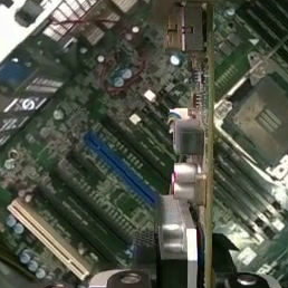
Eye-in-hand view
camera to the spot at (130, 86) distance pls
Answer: Estimated at 14.4 inches.
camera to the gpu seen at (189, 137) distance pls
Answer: Estimated at 5.8 inches.
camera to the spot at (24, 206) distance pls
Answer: Estimated at 14.6 inches.
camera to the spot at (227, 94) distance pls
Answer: Estimated at 14.3 inches.
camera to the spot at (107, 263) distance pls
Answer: Estimated at 14.9 inches.
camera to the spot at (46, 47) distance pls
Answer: Estimated at 12.1 inches.
